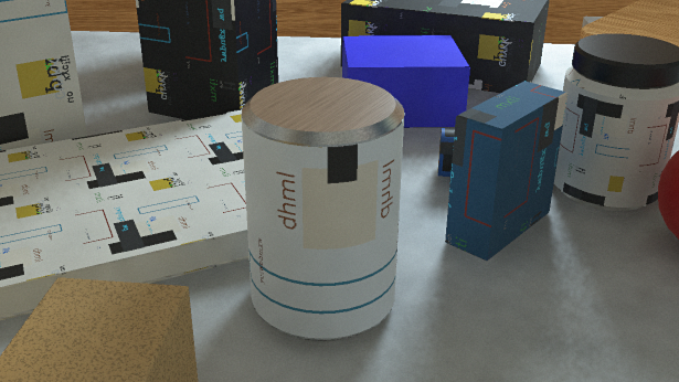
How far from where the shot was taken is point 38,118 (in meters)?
0.501

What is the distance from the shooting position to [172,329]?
0.266 meters

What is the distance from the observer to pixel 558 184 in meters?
0.477

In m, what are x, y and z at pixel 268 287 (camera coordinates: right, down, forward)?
(-0.033, 0.045, 0.345)

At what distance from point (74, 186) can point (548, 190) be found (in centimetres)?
29.0

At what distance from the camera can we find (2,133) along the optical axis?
49.1 cm

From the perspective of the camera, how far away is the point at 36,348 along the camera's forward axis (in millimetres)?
250

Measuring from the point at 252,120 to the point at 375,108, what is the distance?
5.5cm

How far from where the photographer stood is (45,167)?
0.467 m

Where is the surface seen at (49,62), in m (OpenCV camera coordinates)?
(-0.199, -0.088, 0.489)

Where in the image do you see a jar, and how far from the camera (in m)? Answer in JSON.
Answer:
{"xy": [619, 119], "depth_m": 0.430}

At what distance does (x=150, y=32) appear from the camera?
0.559m

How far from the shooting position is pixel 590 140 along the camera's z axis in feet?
1.459

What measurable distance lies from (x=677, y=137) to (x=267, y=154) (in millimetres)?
384
